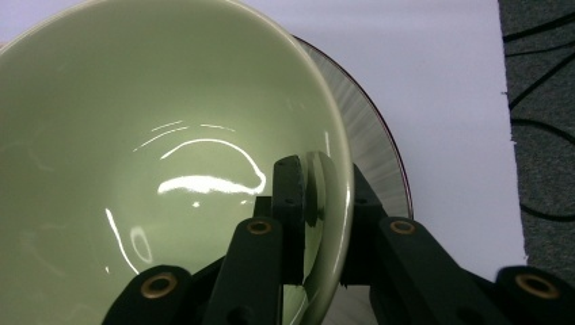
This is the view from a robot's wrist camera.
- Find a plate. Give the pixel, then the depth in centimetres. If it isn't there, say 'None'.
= 369,156, 11.2 cm
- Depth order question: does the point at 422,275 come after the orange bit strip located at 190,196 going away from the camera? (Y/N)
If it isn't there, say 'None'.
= None
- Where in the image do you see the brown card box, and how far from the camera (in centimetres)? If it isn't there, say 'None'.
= None
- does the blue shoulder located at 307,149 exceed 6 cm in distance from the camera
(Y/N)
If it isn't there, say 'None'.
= None
